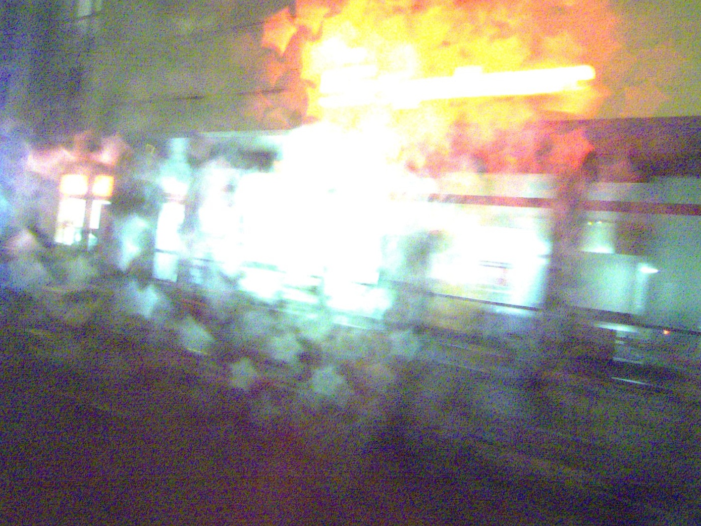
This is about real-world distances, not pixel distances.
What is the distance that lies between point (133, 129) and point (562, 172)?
8.06 meters

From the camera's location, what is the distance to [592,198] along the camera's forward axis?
7.86 metres

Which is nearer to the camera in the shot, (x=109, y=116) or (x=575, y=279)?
(x=575, y=279)

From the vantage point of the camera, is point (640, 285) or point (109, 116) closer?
point (640, 285)

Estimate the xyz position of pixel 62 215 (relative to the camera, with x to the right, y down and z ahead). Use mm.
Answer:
(-10109, -1596, 16882)

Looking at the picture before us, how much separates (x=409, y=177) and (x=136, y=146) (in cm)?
646

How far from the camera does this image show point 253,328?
4.93 meters

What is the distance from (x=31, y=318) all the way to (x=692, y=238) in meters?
8.39

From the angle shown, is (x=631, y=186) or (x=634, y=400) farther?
(x=631, y=186)

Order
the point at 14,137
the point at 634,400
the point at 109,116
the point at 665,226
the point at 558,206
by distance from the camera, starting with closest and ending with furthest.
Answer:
the point at 558,206 → the point at 634,400 → the point at 665,226 → the point at 109,116 → the point at 14,137

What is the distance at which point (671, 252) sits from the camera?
7.36 metres

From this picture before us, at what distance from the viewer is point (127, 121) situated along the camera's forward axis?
9956 mm

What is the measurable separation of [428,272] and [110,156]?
11544 mm

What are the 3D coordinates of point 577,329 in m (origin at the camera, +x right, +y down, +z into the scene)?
(3.41, 0.97, 7.78)

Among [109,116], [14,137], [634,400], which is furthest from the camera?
[14,137]

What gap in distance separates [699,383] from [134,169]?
49.0 ft

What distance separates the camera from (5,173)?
1717cm

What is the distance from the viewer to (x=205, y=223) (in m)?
13.5

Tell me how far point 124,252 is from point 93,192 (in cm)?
479

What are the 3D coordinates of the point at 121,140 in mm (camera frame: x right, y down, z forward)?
(-4978, -2555, 10532)

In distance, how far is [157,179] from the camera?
14526 millimetres

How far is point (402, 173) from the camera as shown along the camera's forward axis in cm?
911

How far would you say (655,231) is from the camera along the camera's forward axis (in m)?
7.28
